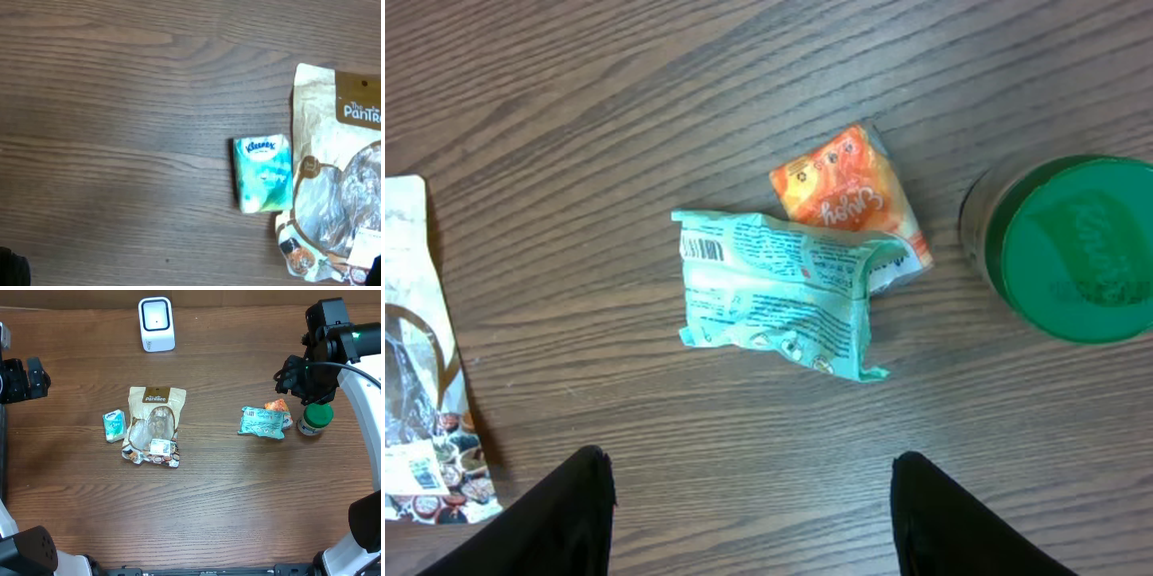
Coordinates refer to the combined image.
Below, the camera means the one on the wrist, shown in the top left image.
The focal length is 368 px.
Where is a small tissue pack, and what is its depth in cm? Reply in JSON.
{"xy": [263, 172], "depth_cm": 36.1}
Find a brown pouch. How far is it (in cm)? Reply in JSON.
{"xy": [349, 172], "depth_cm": 37.6}
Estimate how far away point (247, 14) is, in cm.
39.6
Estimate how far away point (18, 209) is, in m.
0.357
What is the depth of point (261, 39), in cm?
39.8
